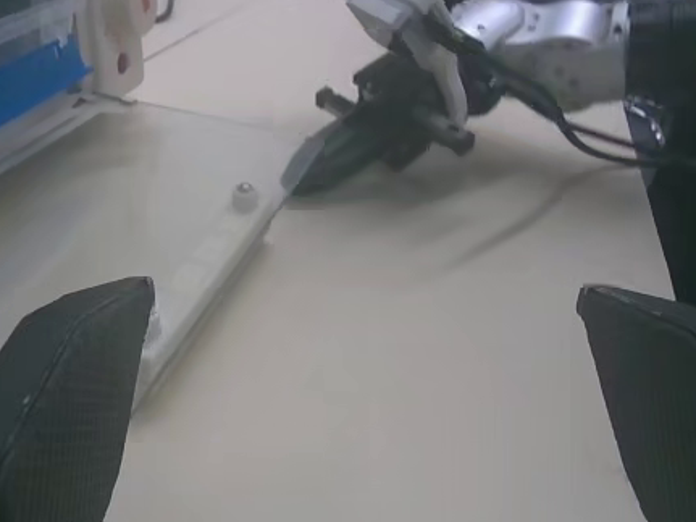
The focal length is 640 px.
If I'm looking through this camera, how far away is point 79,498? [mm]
71
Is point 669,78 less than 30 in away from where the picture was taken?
yes
